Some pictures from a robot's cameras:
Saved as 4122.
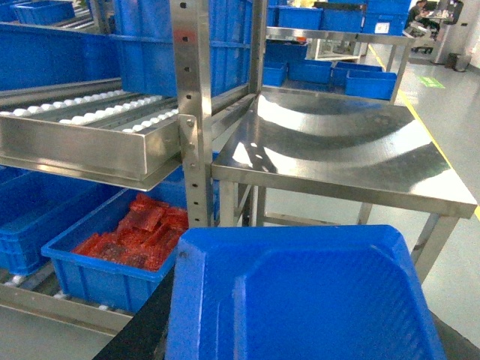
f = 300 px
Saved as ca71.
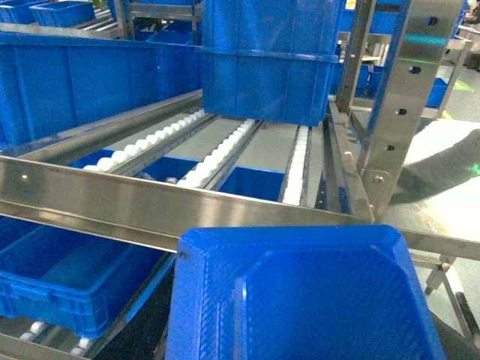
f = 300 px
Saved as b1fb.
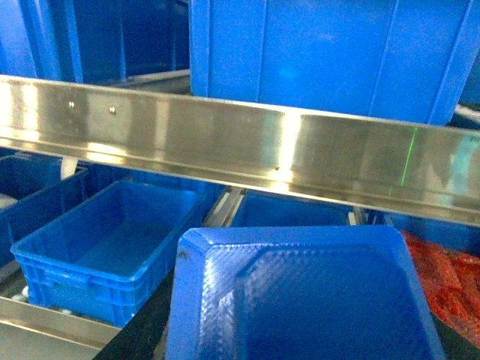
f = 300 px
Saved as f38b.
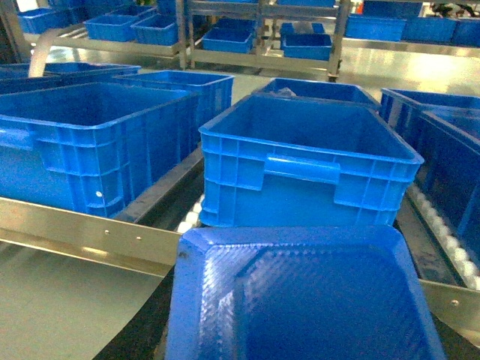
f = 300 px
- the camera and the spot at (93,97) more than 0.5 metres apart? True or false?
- True
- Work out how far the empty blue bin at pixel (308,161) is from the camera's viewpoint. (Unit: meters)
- 0.412 metres
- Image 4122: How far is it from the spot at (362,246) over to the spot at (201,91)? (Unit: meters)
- 0.527 metres
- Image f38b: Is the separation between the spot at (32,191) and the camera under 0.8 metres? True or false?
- True
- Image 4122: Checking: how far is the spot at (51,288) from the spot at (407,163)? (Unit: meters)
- 1.025 metres
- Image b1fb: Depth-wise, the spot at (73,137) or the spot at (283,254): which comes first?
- The spot at (283,254)
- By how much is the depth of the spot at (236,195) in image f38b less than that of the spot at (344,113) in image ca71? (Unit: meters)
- 0.530 metres
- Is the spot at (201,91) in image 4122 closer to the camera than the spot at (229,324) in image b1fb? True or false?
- False
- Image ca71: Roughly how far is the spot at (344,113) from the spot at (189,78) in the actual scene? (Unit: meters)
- 0.531 metres
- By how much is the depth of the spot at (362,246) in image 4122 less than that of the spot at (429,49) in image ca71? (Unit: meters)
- 0.258 metres
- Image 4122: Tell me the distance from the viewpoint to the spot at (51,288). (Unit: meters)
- 0.874 metres
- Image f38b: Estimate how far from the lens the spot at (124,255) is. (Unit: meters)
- 0.505 metres
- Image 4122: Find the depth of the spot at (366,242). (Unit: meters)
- 0.071 metres
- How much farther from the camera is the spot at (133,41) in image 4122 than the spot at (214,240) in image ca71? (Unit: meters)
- 0.827 metres
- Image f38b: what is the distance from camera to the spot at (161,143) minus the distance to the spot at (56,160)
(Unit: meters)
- 0.162 metres
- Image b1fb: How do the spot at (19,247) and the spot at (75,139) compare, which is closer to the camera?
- The spot at (75,139)
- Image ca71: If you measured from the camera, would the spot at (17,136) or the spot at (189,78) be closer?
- The spot at (17,136)
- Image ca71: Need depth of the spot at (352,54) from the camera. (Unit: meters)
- 0.923 metres
